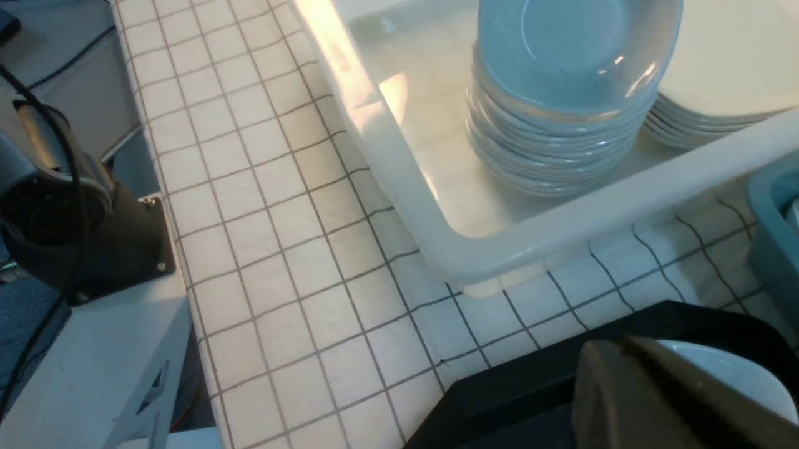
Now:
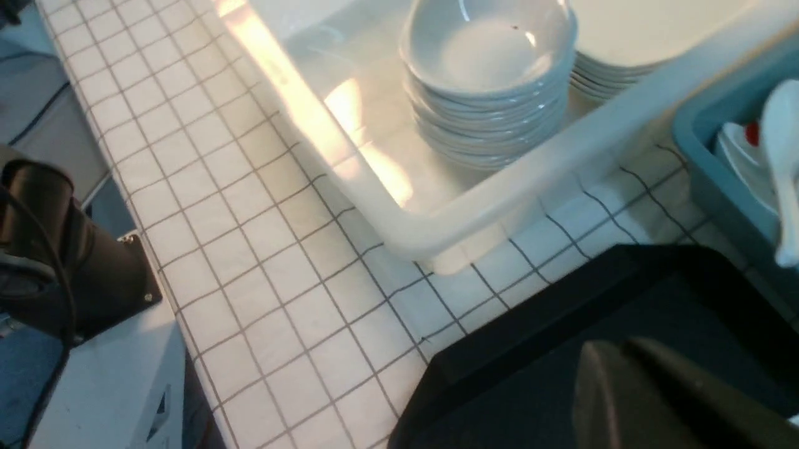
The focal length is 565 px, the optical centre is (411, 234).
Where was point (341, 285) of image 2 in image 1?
[363, 289]
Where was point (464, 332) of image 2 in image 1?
[487, 363]
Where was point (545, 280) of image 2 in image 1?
[582, 324]
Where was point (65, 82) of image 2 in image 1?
[110, 26]
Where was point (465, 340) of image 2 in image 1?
[487, 373]
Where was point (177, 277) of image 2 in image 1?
[194, 251]
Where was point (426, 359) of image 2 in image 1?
[442, 384]
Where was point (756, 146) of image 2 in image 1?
out of view
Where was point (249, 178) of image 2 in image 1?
[284, 159]
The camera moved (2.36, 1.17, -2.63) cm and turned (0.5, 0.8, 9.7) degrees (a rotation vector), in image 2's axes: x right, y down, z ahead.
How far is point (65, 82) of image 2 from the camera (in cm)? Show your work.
Match in image 1: (110, 26)
Lens distortion: small
Without the rotation = (110, 26) rotated by (-0.5, -0.8, -9.7) degrees = (70, 84)
Disparity in x = 70 − 65 = 5 px, too small to triangulate
Estimated depth ≈ 85.3 cm
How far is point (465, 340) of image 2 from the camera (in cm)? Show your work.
Match in image 1: (487, 373)
Lens distortion: small
Without the rotation = (487, 373) rotated by (-0.5, -0.8, -9.7) degrees = (502, 364)
Disparity in x = 502 − 465 = 37 px
Pixels from centre = 502 − 411 = 91 px
Depth = (focal length × move right − pixels from centre × move ahead) / disparity = (565 × 2.36 − 91 × (-2.63)) / 37 = (1333.4 − (-239.33)) / 37 = 1572.73 / 37 = 42.5 cm
